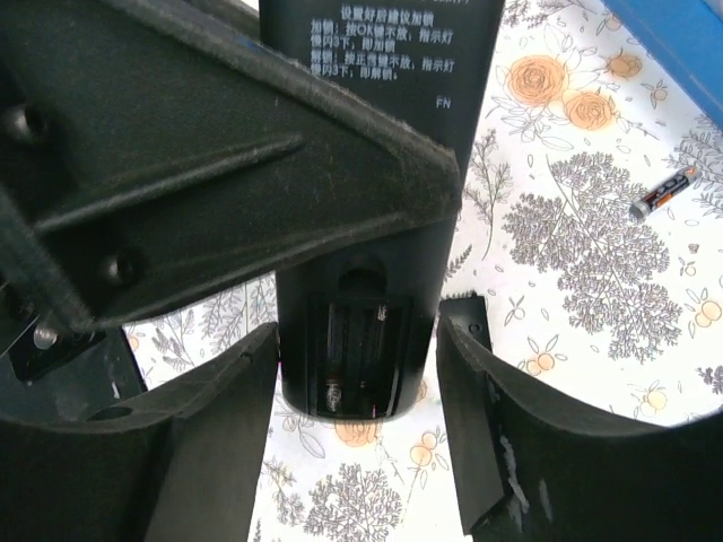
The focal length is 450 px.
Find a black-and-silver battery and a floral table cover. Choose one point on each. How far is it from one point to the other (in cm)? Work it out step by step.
Black-and-silver battery: at (669, 189), depth ≈ 25.7 cm
Floral table cover: at (606, 304), depth ≈ 25.8 cm
Difference across the image ≈ 7.7 cm
Depth difference = 25.8 − 25.7 = 0.1 cm
Distance = √(difference across the image² + depth difference²) = √(7.7² + 0.1²) = 7.7 cm
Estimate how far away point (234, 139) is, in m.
0.08
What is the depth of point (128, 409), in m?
0.08
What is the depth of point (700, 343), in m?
0.24
